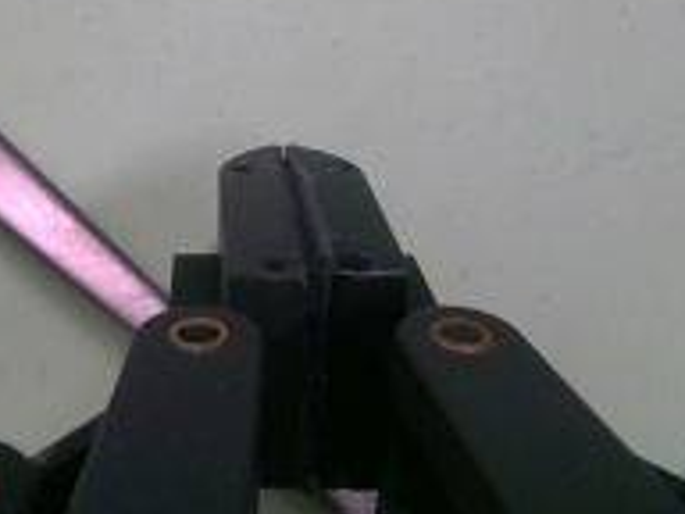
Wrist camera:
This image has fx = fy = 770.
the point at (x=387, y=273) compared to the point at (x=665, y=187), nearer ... the point at (x=387, y=273)
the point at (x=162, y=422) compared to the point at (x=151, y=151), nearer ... the point at (x=162, y=422)
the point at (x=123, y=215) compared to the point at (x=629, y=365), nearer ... the point at (x=123, y=215)
